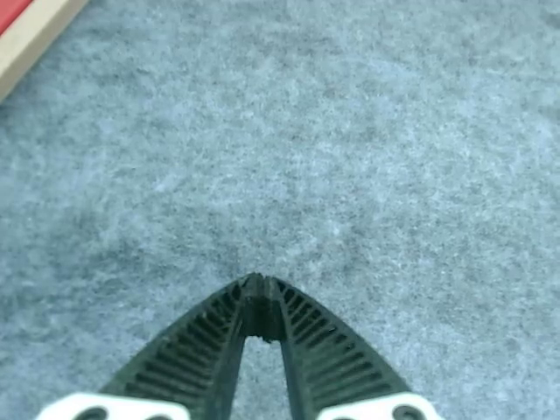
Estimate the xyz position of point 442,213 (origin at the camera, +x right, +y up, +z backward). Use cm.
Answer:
(6.3, -0.1, -16.5)

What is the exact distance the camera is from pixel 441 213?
0.541ft

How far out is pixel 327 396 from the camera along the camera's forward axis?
0.262 feet

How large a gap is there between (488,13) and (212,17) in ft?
0.447

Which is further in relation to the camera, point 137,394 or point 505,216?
point 505,216

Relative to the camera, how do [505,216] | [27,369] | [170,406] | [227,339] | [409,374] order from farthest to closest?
[505,216]
[409,374]
[27,369]
[227,339]
[170,406]

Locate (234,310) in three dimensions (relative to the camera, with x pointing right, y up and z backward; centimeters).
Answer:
(-1.5, -2.7, -10.8)

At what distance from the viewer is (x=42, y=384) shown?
0.123m

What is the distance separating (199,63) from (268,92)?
3.0 cm

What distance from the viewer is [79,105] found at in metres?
0.145

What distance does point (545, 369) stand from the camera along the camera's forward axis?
158mm

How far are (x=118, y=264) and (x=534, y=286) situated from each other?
0.538 ft

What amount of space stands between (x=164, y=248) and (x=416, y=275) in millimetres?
96

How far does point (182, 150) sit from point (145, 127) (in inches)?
0.63

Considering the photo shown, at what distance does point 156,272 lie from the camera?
5.40 inches

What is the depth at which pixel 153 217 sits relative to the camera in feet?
0.463

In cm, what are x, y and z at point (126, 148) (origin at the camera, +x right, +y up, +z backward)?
(-6.0, 2.3, -14.5)

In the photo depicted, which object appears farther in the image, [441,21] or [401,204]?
[441,21]

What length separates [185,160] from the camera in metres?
0.148

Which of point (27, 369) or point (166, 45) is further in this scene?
point (166, 45)

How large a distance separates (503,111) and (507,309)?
90 millimetres

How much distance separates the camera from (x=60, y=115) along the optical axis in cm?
14.3

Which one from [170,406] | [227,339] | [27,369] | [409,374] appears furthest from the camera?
[409,374]
